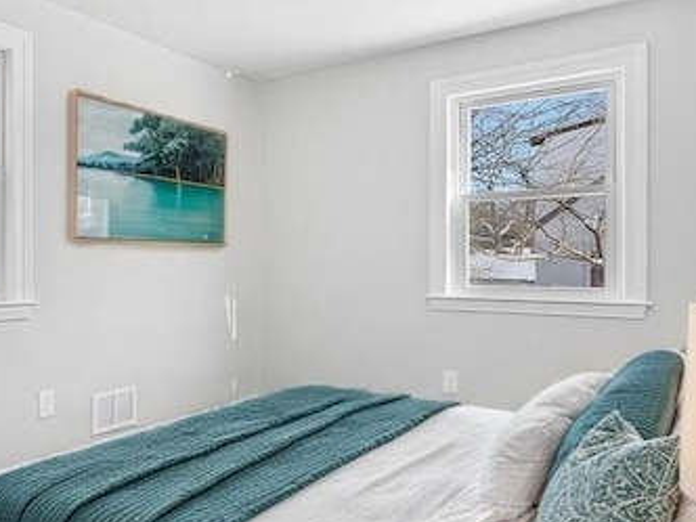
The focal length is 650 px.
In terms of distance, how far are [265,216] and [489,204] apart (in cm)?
159

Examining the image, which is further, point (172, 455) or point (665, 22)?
point (665, 22)

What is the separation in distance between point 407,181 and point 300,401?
1.94 meters

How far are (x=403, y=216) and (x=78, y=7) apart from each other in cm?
225

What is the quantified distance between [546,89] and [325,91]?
4.56ft

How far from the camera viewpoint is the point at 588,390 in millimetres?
1959

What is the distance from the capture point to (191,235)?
4.08 metres

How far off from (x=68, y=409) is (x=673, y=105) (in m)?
3.47

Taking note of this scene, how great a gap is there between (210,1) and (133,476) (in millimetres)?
2525

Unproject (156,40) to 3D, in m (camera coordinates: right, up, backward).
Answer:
(-1.17, 1.33, -3.79)

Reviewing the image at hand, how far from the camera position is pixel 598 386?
6.65 feet

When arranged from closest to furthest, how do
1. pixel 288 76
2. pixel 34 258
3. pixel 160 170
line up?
pixel 34 258
pixel 160 170
pixel 288 76

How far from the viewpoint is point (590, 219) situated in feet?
12.5

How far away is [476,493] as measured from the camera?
1.75 m

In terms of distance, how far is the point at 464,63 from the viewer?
159 inches

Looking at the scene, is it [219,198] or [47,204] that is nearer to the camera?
[47,204]

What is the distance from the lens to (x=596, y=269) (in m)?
3.79

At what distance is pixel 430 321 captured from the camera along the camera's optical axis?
4.09 meters

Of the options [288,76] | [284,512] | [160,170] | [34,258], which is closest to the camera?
[284,512]

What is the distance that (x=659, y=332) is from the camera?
3588 mm

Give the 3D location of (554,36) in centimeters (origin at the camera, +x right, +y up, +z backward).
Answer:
(110, 123, -382)

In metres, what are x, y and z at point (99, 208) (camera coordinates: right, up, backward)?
(-1.40, 0.30, -3.45)

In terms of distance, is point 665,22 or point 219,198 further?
point 219,198
